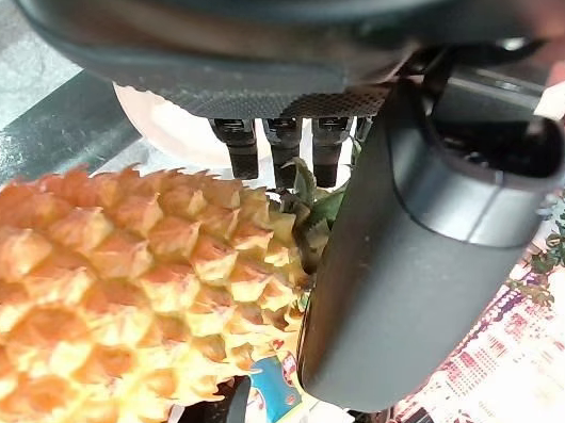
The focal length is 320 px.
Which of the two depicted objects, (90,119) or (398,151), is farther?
(90,119)

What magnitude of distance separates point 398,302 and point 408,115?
0.121ft

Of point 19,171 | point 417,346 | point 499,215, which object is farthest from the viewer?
point 19,171

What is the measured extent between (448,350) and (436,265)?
27 mm

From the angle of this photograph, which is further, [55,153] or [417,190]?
[55,153]

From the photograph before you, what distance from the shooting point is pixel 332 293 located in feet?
0.261

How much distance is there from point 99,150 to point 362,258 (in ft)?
1.009

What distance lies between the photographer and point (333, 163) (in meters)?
0.156

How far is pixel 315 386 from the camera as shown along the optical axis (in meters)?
0.097

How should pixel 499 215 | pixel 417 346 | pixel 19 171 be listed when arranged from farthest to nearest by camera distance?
pixel 19 171 > pixel 417 346 > pixel 499 215

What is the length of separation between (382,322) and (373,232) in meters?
0.022

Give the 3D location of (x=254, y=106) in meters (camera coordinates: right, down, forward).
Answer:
(-0.008, -0.029, 0.089)

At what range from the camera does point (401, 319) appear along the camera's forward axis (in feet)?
0.221

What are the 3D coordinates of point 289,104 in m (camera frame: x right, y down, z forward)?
(0.002, -0.029, 0.089)

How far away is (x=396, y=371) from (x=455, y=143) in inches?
2.21

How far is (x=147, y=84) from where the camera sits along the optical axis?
0.062m

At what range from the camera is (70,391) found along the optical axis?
10.8 cm

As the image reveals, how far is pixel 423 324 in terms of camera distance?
0.067 m

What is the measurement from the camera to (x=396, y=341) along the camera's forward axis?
7.2 centimetres

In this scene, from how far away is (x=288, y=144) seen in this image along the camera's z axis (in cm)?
14.1

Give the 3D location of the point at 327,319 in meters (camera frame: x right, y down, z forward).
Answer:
(0.012, 0.028, 0.083)

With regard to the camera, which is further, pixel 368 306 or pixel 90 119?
pixel 90 119

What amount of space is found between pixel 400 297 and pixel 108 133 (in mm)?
307
